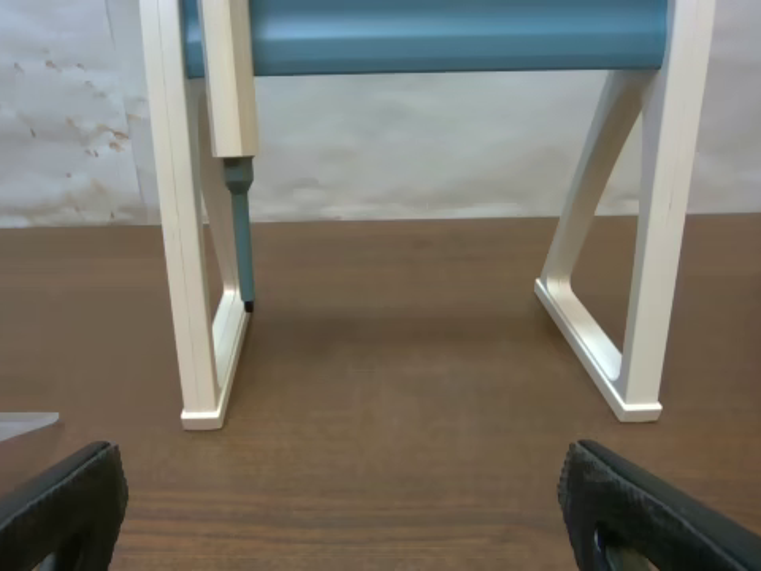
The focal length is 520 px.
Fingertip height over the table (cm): 17
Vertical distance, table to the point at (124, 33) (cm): 21
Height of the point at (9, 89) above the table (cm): 16
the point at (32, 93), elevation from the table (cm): 15
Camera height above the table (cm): 25
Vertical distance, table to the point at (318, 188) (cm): 4
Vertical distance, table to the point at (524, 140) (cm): 9
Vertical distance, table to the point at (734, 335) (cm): 0
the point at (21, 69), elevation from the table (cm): 18
